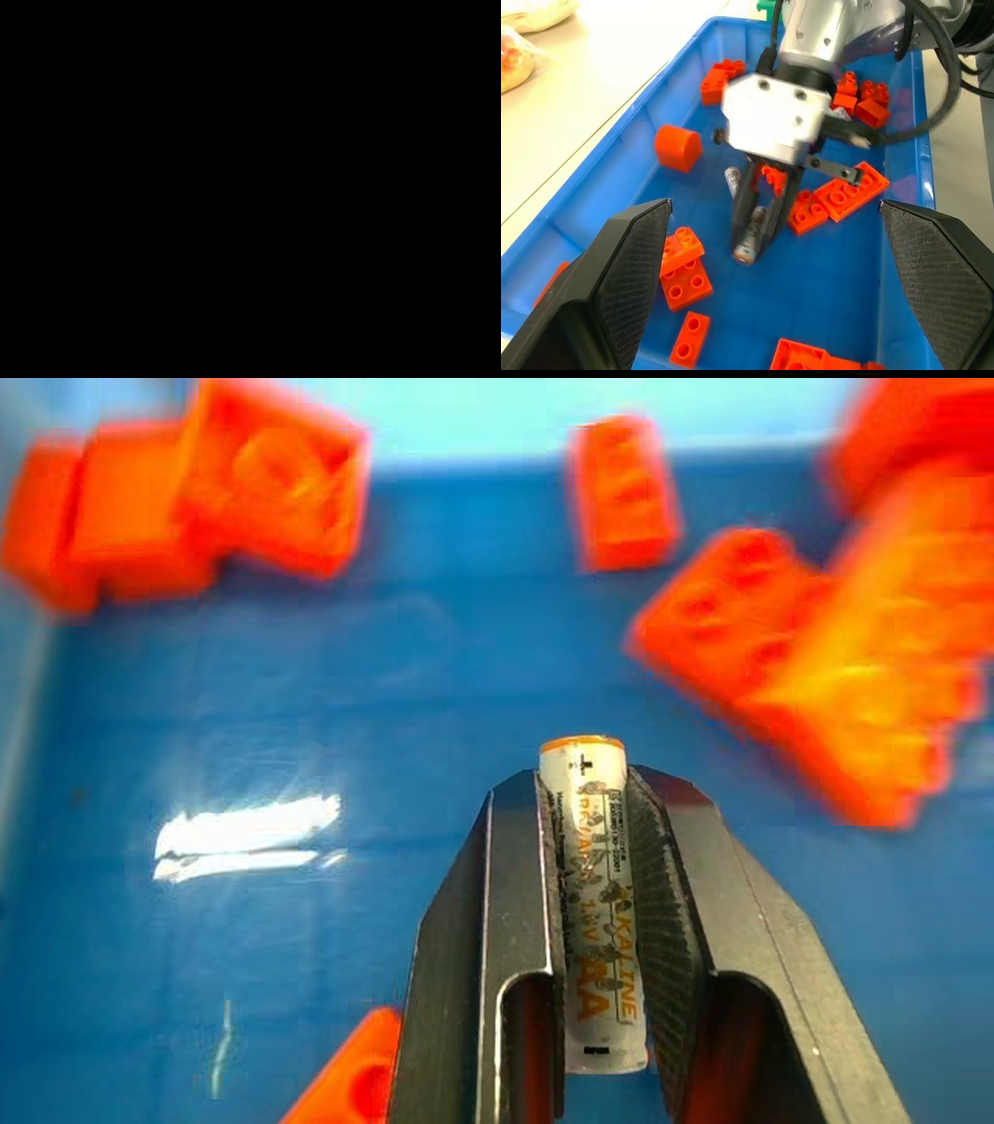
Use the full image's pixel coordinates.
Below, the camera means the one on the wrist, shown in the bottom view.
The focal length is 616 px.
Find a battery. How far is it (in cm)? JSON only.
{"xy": [592, 889], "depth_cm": 8.9}
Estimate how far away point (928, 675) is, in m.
0.108
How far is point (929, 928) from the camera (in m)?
0.111
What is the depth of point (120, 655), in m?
0.129
